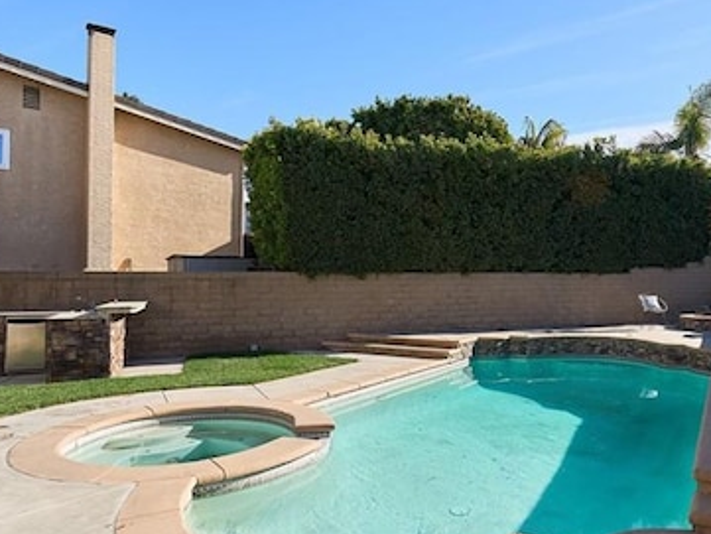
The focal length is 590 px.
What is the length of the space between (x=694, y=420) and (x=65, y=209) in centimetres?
1541

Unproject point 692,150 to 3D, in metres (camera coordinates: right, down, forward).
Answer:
(14.53, -5.03, 23.67)

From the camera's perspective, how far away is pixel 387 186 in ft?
49.8

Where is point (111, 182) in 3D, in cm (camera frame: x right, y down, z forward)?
(-626, -221, 1662)

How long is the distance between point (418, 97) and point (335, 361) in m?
14.3

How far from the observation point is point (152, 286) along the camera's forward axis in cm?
1311

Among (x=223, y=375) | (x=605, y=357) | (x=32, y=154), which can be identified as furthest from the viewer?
(x=32, y=154)

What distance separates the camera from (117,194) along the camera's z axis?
56.5 ft

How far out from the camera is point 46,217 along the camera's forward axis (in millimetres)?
16372

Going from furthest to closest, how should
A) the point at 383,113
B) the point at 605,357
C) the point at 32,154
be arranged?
the point at 383,113, the point at 32,154, the point at 605,357

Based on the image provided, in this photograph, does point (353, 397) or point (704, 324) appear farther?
point (704, 324)

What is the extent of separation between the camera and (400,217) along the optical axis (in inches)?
603

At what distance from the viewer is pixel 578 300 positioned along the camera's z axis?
16677 mm

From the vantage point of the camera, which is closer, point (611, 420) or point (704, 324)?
point (611, 420)

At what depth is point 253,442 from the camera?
6.90 metres

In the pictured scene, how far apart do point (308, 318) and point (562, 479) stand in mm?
9063

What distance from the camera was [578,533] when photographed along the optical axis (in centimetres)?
477

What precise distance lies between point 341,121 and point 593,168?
24.6 feet

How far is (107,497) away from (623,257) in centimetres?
1583

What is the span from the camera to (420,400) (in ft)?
31.0

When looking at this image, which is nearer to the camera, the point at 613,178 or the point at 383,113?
the point at 613,178

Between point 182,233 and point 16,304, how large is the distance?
6656 mm

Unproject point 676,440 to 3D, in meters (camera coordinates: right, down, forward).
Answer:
(4.12, 2.23, 7.06)
